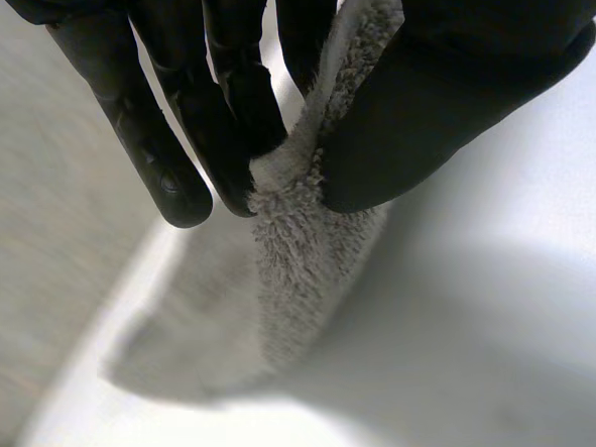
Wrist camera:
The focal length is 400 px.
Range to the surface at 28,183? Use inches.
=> 21.7 inches
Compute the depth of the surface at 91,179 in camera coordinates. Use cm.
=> 59.7 centimetres
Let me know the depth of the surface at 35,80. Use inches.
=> 21.6 inches
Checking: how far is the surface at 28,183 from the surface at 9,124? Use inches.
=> 3.3 inches
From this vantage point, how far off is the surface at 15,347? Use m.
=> 0.553 metres
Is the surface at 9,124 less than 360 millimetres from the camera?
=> nope
